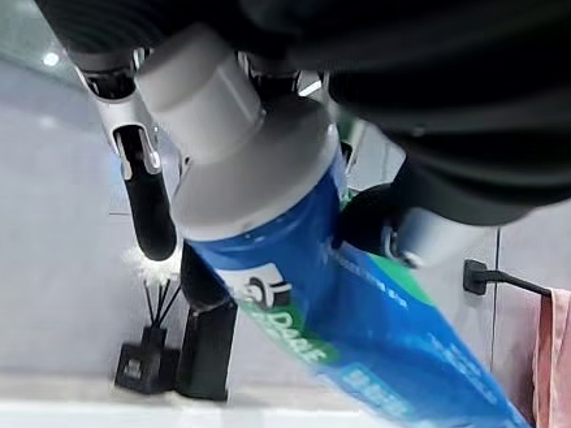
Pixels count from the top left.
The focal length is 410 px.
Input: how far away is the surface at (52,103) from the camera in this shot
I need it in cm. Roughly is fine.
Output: 41 cm
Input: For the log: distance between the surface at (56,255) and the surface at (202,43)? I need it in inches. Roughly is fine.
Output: 15 in
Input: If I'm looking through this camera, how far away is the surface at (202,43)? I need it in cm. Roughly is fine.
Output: 8 cm
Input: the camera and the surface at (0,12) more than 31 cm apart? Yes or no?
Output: yes
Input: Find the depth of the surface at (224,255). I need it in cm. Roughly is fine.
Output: 10 cm
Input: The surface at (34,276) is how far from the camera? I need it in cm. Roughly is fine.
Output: 38 cm
